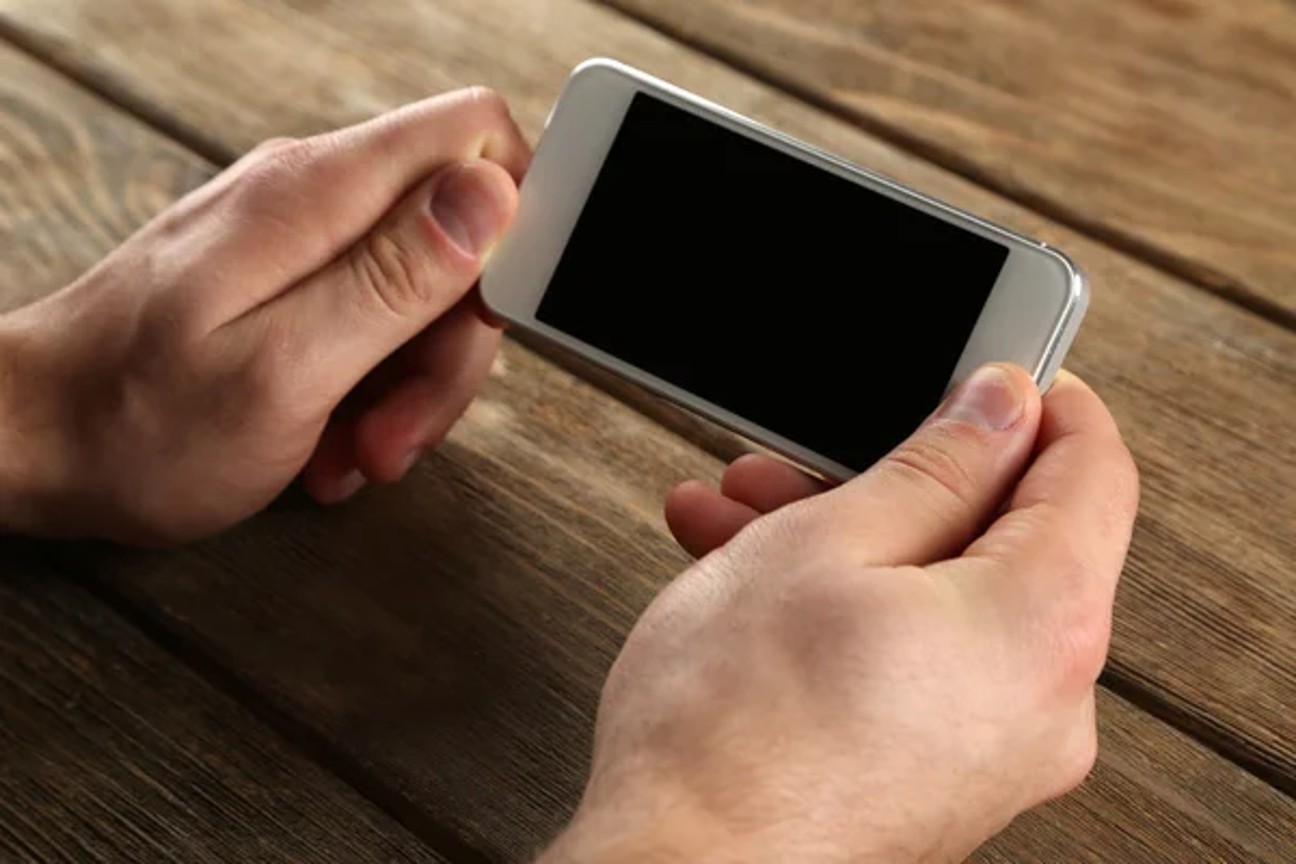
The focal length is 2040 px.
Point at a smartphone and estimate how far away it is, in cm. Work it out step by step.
Location: (763, 275)
Edges: (521, 197), (1061, 361)
Apparent span = sqrt((1061 - 521)^2 + (361 - 197)^2) = 564 px
Real span ≈ 12.0 cm
Depth = focal length * real span / apparent span = 2040 * 12.0 / 564 = 43.4 cm
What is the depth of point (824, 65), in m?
0.539
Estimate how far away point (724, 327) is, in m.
0.434
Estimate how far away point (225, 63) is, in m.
0.535
